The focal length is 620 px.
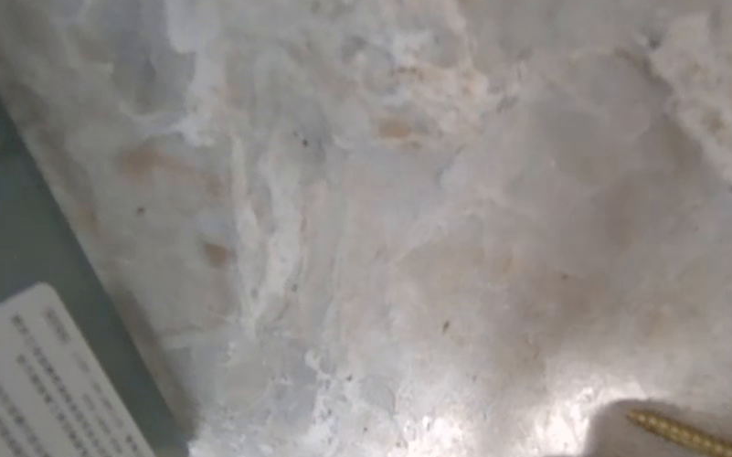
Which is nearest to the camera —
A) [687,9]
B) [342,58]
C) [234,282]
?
[687,9]

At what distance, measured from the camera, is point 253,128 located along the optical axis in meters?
0.10

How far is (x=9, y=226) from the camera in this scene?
4.28 inches

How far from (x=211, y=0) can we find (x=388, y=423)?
0.222 ft

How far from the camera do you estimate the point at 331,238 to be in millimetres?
104

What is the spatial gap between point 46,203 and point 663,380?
0.10 meters

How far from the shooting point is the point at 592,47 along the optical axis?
0.08 m

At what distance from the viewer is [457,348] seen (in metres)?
0.10

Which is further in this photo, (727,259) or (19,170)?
(19,170)

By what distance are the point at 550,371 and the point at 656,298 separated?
0.02 m

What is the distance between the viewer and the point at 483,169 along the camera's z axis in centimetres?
9.0

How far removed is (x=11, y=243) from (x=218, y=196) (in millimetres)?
29

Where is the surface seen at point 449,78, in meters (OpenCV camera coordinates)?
(0.012, -0.019, 0.089)

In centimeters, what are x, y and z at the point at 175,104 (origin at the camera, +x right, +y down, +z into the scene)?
(-2.7, -1.6, 10.8)

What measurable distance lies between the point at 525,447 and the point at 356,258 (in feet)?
0.14

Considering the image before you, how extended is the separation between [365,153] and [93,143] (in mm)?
46

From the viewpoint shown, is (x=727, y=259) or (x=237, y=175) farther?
(x=237, y=175)

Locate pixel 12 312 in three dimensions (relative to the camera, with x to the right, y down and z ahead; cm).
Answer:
(-4.9, 1.3, 10.4)

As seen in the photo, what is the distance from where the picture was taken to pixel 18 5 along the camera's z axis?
0.11 meters

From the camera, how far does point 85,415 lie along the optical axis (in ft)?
0.35

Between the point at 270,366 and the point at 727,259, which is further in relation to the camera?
the point at 270,366

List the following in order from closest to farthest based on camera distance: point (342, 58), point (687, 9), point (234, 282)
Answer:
1. point (687, 9)
2. point (342, 58)
3. point (234, 282)

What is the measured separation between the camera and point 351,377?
11.1 centimetres
